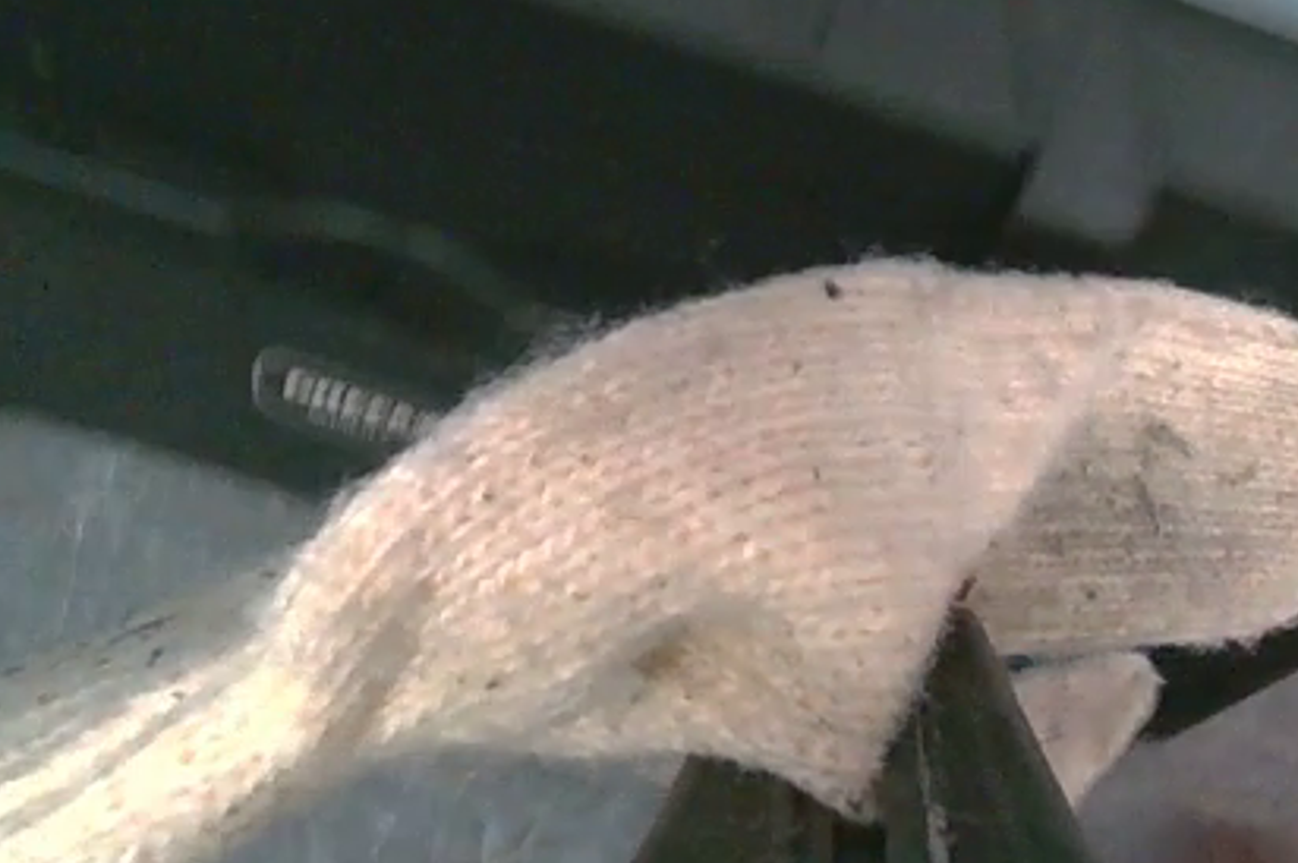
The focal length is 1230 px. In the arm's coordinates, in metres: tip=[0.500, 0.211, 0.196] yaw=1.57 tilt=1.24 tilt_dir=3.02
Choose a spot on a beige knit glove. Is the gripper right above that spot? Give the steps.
Beige knit glove: pixel (833, 518)
Where the gripper would land: (834, 681)
Gap right in the picture ≈ -0.007 m
Gap up in the picture ≈ 0.002 m
Picture right, in the arm's axes = (cos(yaw), sin(yaw)) = (cos(1.57), sin(1.57)) = (0.001, 1.000)
Picture up, in the arm's axes = (-sin(yaw), cos(yaw)) = (-1.000, 0.001)
Move = gap right · picture right + gap up · picture up = -0.007 · (0.001, 1.000) + 0.002 · (-1.000, 0.001) = (-0.002, -0.007) m
New position = tip + move = (0.500, 0.211) + (-0.002, -0.007) = (0.498, 0.204) m
Length of the move = √((-0.002)² + (-0.007)²) = 0.007 m
Lined up (within 0.02 m)? 0.007 < 0.02, so yes
